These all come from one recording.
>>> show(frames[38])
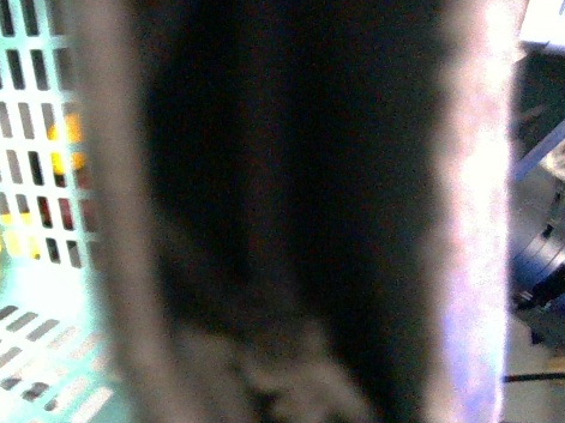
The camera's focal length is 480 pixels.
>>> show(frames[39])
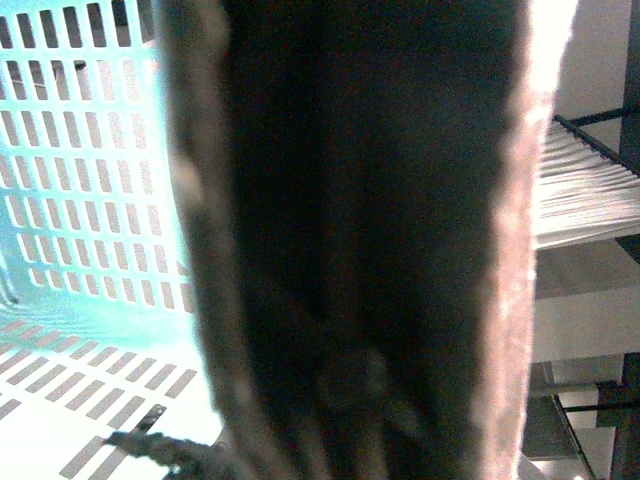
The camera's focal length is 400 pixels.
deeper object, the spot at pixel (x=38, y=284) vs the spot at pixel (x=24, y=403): the spot at pixel (x=38, y=284)
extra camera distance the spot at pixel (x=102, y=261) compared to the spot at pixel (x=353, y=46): 18.8 centimetres
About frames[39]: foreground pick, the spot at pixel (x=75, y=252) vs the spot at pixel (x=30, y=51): the spot at pixel (x=30, y=51)
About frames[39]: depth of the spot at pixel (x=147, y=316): 27.3 centimetres
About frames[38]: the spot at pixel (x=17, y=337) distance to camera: 25.0 centimetres
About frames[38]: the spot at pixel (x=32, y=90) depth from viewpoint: 24.5 centimetres
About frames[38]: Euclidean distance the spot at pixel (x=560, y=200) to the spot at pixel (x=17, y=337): 26.4 centimetres
